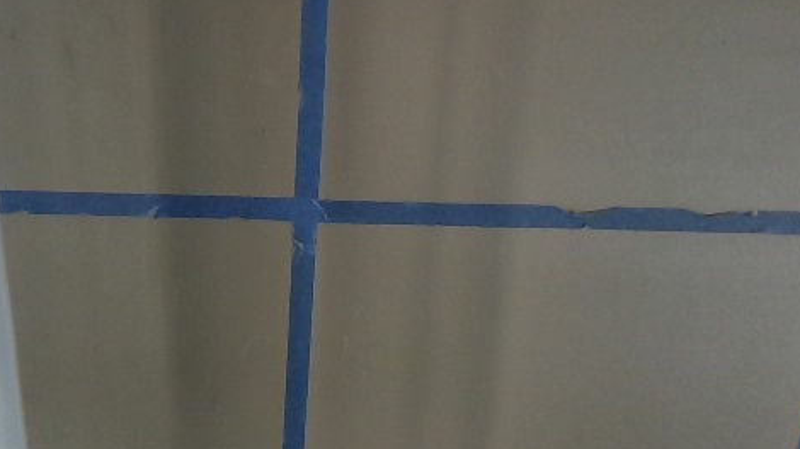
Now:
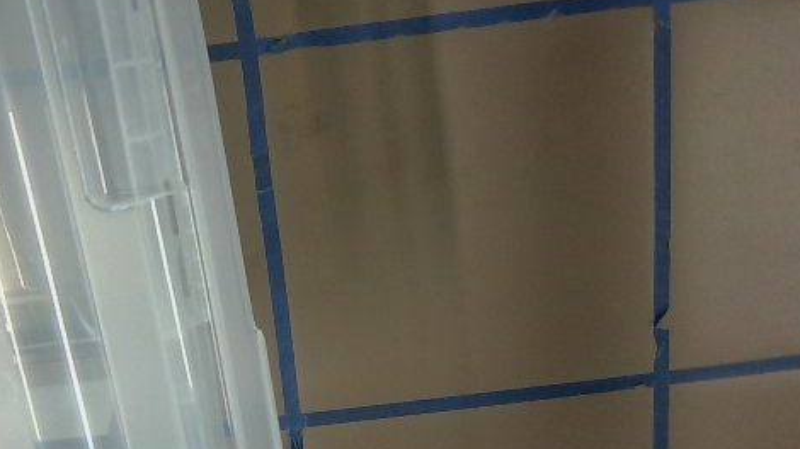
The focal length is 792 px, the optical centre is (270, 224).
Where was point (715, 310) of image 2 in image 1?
out of view
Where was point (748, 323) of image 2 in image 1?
out of view
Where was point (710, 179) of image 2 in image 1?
[358, 443]
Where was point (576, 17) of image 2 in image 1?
[185, 222]
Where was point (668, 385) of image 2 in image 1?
out of view
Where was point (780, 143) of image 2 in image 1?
[453, 413]
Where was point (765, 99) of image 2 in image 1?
[437, 359]
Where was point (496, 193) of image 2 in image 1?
[72, 422]
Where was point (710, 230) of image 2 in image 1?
out of view
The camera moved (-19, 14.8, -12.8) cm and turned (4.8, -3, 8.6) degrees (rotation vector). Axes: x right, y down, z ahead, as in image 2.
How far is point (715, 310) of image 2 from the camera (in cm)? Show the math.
Same point in image 1: out of view, so can't triangulate
Depth ~ 49.8 cm
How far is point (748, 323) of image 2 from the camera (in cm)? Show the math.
Same point in image 1: out of view, so can't triangulate
Depth ~ 50.1 cm
